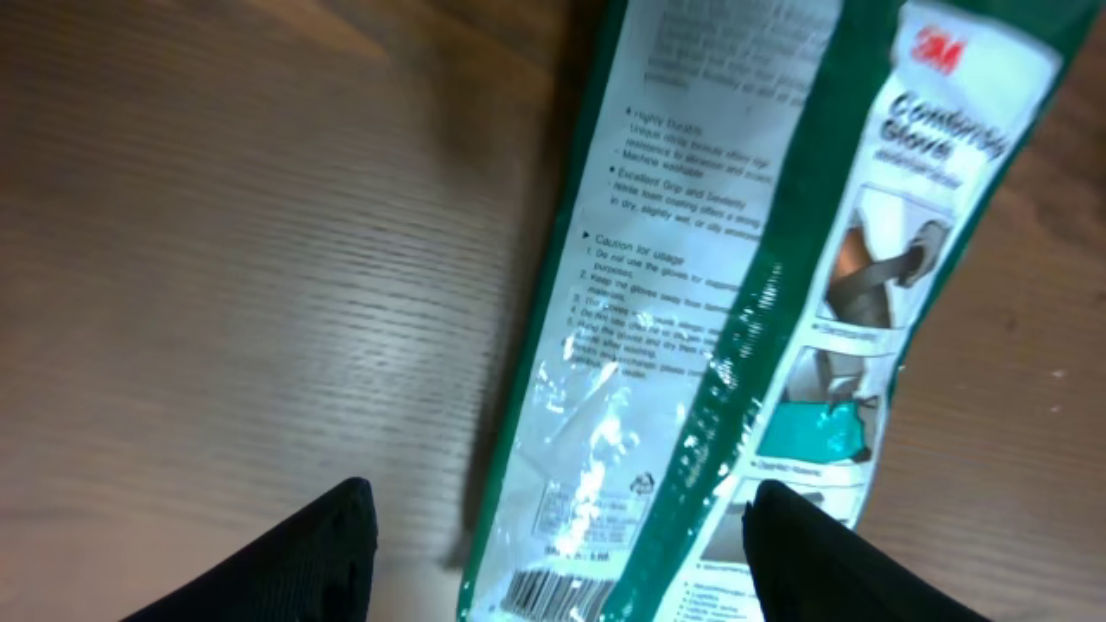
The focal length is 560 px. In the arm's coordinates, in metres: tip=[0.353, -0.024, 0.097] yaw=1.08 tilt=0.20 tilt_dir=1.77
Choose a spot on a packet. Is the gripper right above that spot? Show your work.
Packet: pixel (804, 128)
Going straight down, the gripper lands at: (515, 342)
Gap right in the image ≈ 0.074 m
Gap up in the image ≈ 0.061 m
Image right, in the arm's axes = (cos(yaw), sin(yaw)) = (cos(1.08), sin(1.08)) = (0.471, 0.882)
Image up, in the arm's axes = (-sin(yaw), cos(yaw)) = (-0.882, 0.471)
Move = gap right × image right + gap up × image up = 0.074 × (0.471, 0.882) + 0.061 × (-0.882, 0.471) = (-0.019, 0.094) m
Goal = tip + move = (0.353, -0.024) + (-0.019, 0.094) = (0.334, 0.070) m
Length of the move = √((-0.019)² + 0.094²) = 0.096 m
Lined up (within 0.02 m)? 0.096 ≥ 0.02, so no
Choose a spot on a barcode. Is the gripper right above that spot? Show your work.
Barcode: pixel (543, 588)
Going straight down, the gripper lands at: (515, 342)
Gap right in the image ≈ 0.008 m
Gap up in the image ≈ -0.092 m
Image right, in the arm's axes = (cos(yaw), sin(yaw)) = (cos(1.08), sin(1.08)) = (0.471, 0.882)
Image up, in the arm's axes = (-sin(yaw), cos(yaw)) = (-0.882, 0.471)
Move = gap right × image right + gap up × image up = 0.008 × (0.471, 0.882) + (-0.092) × (-0.882, 0.471) = (0.085, -0.036) m
Goal = tip + move = (0.353, -0.024) + (0.085, -0.036) = (0.438, -0.060) m
Length of the move = √(0.085² + (-0.036)²) = 0.092 m
Lined up (within 0.02 m)? 0.092 ≥ 0.02, so no
